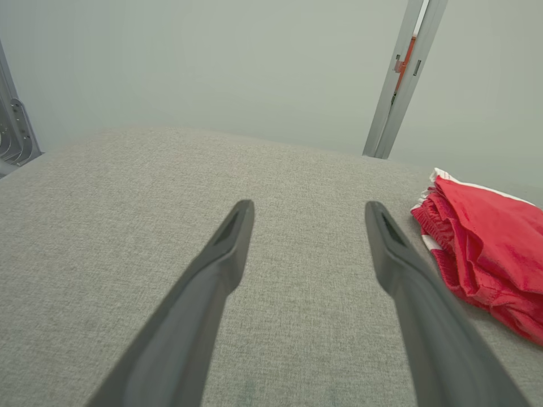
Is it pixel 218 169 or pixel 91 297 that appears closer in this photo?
pixel 91 297

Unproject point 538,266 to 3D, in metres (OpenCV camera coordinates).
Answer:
(0.198, 0.048, 0.182)

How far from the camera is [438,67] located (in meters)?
0.59

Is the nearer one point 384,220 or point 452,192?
point 384,220

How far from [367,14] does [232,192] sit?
1.744ft

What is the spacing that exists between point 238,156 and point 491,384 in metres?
0.35

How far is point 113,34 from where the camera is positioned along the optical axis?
662 millimetres

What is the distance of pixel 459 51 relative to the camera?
1.853 feet

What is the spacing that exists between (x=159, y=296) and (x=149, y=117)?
68.9cm

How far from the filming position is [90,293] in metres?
0.20

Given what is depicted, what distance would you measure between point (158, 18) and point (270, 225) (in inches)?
24.55

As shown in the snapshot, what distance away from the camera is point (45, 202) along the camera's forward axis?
278 millimetres

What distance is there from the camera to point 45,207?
27.2 cm

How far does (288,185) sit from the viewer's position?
1.068 feet

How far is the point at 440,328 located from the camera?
0.06 metres

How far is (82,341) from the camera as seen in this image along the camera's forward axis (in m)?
0.18

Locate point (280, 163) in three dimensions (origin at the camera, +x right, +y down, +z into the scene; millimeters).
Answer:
(12, -54, 372)

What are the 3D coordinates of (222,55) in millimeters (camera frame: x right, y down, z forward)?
(-116, -352, 654)

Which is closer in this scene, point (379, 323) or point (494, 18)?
point (379, 323)

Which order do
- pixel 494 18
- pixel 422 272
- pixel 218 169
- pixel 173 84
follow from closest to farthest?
1. pixel 422 272
2. pixel 218 169
3. pixel 494 18
4. pixel 173 84

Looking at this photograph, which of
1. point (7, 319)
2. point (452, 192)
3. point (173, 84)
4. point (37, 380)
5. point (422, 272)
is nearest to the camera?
point (422, 272)

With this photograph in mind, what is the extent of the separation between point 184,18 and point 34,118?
55.2 centimetres

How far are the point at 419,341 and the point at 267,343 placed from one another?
5.53 inches
